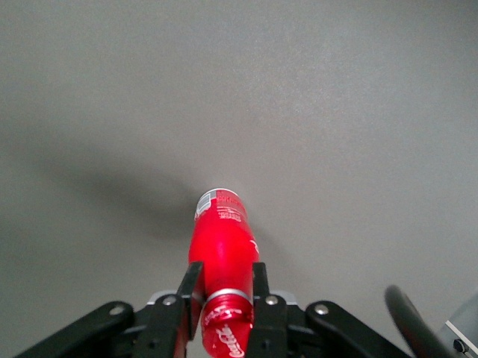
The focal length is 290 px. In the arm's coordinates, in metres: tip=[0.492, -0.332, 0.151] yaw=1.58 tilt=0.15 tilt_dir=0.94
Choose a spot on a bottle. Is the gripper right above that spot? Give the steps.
Bottle: at (220, 239)
Spot straight below the gripper: (224, 278)
Error right in the picture ≈ 0.000 m
Error up in the picture ≈ 0.008 m
Picture right, in the arm's axes = (cos(yaw), sin(yaw)) = (cos(1.58), sin(1.58)) = (-0.009, 1.000)
Picture up, in the arm's axes = (-sin(yaw), cos(yaw)) = (-1.000, -0.009)
Move = error right · picture right + error up · picture up = 0.000 · (-0.009, 1.000) + 0.008 · (-1.000, -0.009) = (-0.008, 0.000) m
New position = tip + move = (0.492, -0.332) + (-0.008, 0.000) = (0.484, -0.332) m
Length of the move = √((-0.008)² + 0.000²) = 0.008 m
Lined up (within 0.02 m)? 0.008 < 0.02, so yes
